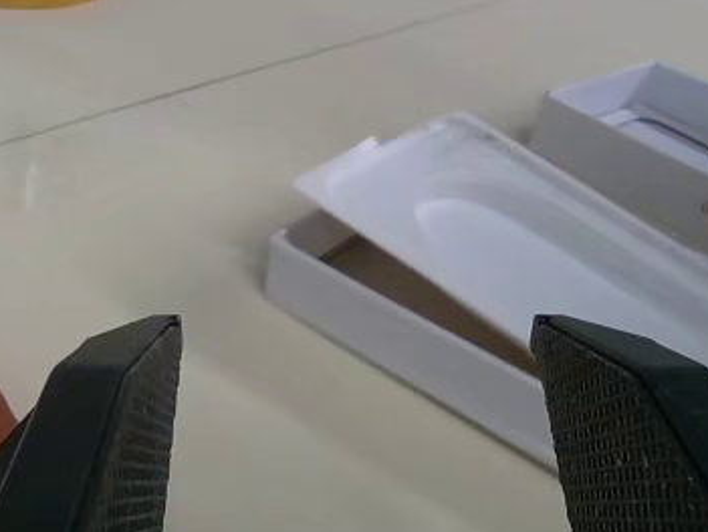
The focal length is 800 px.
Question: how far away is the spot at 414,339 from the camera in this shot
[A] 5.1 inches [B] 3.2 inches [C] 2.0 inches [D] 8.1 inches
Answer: D

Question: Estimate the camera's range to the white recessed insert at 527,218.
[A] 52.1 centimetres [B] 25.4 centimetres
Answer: B

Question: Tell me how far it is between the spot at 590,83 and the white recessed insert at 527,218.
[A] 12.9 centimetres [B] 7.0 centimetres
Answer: A

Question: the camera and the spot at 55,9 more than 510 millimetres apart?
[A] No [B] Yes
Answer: A

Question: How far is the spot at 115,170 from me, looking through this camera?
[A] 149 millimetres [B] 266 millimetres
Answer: B

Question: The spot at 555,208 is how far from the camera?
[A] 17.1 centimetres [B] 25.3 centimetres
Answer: B

